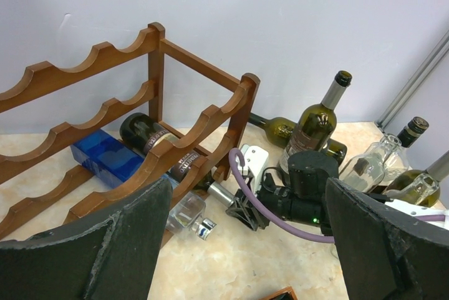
gap fingertips the dark wooden wine rack @ (x=45, y=78)	35 cm
